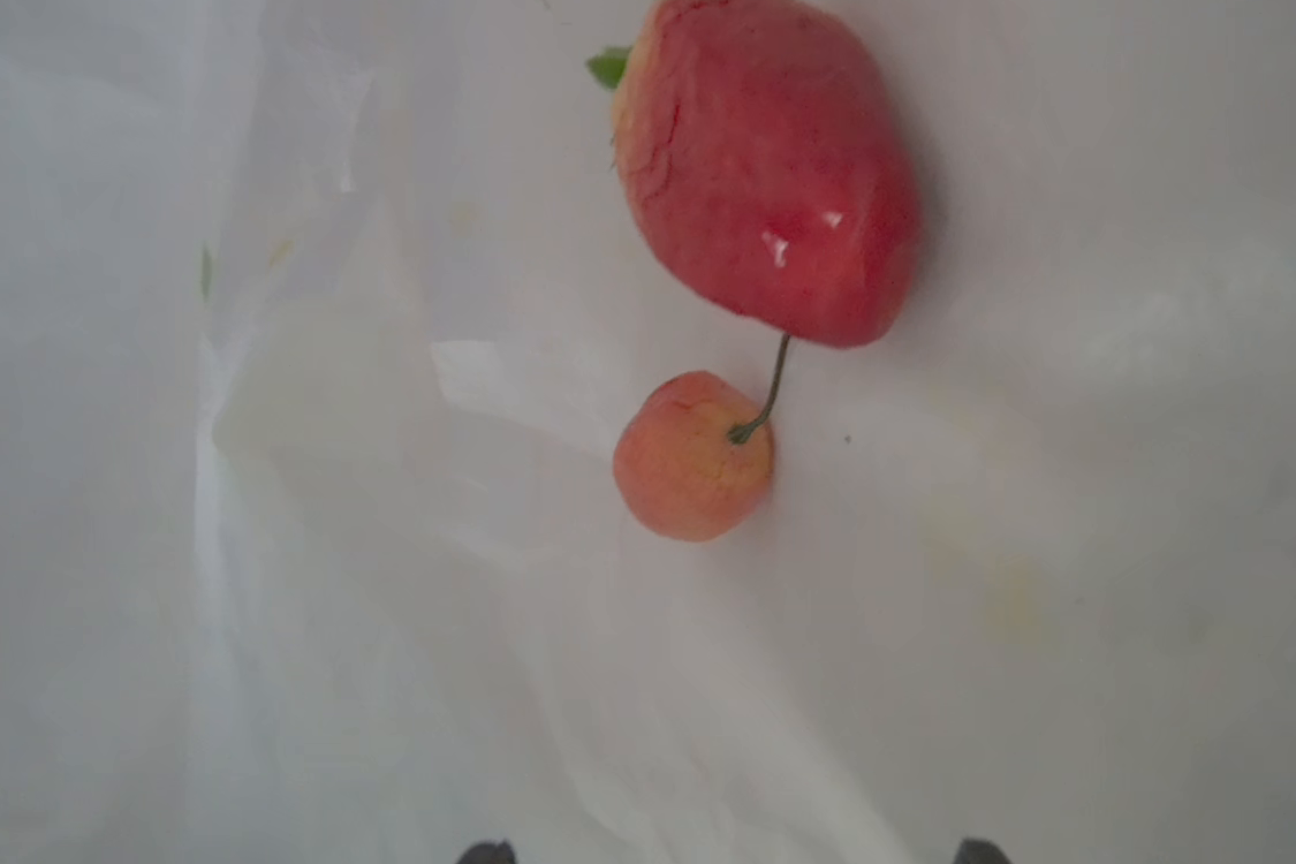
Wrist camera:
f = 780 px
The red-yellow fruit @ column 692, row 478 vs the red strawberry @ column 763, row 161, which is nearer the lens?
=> The red strawberry is nearer.
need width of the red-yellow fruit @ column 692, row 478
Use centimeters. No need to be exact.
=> Probably around 3 centimeters.
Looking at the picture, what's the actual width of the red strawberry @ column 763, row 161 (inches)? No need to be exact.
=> That'd be about 2 inches.
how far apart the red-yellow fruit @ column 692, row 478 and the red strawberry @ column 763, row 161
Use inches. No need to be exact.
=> About 3 inches.
